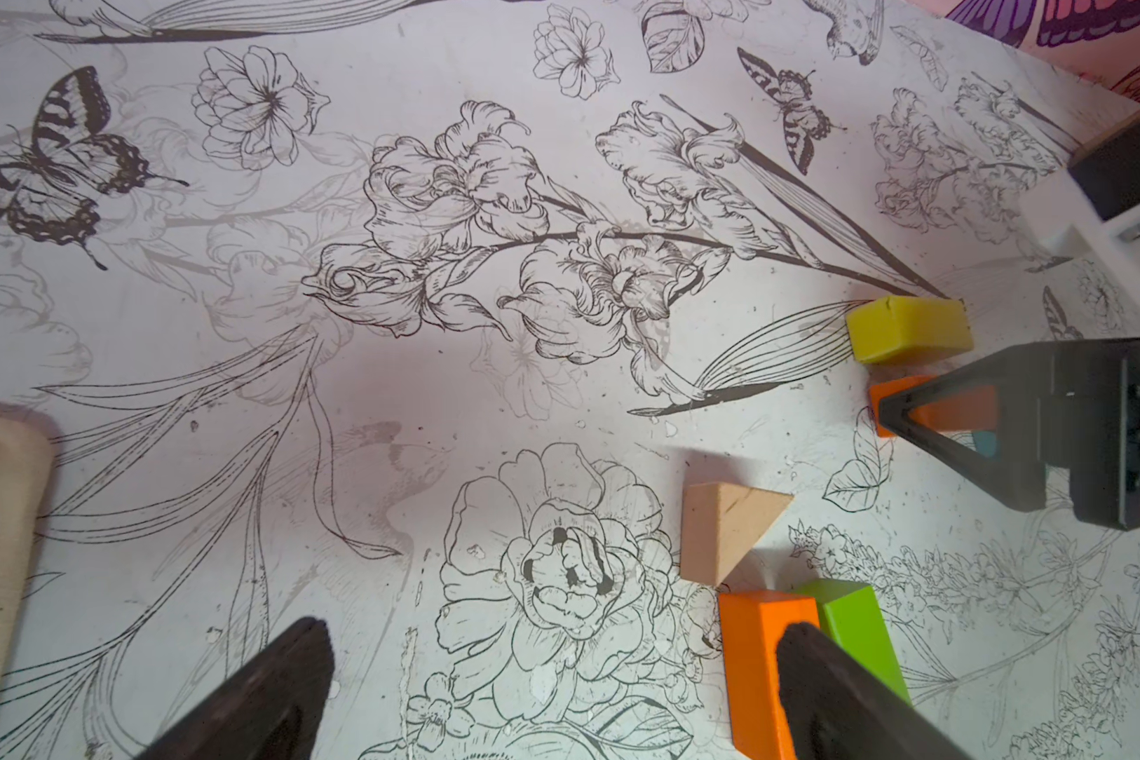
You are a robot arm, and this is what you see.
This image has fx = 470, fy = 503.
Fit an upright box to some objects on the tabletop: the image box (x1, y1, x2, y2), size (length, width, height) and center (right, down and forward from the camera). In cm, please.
wooden triangular block: [680, 482, 793, 586], [3.9, 3.8, 2.9], [7.3, 6.7, 21.8] cm

